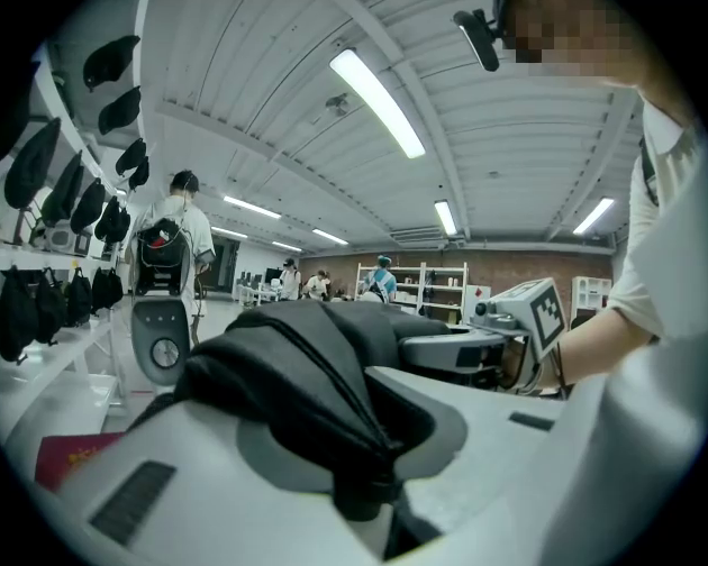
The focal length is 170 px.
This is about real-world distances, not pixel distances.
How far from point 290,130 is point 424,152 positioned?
1614mm

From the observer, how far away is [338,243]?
4891 millimetres

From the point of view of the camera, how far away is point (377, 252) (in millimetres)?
4713

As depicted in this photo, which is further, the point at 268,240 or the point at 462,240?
the point at 268,240

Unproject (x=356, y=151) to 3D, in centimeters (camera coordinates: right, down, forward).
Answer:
(4.1, -176.0, 191.5)

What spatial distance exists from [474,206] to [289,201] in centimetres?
380.3

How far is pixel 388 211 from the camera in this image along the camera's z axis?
3.481 meters

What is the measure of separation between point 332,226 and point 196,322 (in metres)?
3.963

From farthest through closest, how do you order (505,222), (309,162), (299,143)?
1. (505,222)
2. (309,162)
3. (299,143)

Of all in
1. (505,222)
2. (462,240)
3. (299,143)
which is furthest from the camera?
(462,240)

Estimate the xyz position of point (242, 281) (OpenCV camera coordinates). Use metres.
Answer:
(-3.336, -0.052, 4.501)

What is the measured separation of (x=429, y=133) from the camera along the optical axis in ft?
4.162

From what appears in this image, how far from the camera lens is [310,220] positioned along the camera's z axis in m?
4.386

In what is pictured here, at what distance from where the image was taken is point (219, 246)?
178.35 inches

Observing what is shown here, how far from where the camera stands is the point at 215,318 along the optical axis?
3.127 metres

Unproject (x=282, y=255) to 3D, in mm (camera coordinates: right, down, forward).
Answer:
(-2203, -854, 4948)

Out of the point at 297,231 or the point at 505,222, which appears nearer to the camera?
the point at 505,222

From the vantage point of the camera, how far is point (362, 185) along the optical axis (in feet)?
8.863

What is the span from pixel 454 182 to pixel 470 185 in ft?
1.813

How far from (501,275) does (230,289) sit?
7587 mm

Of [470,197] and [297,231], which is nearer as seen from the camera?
[470,197]

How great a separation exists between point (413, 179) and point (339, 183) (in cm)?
122.8

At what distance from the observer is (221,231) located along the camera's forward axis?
425.4 centimetres
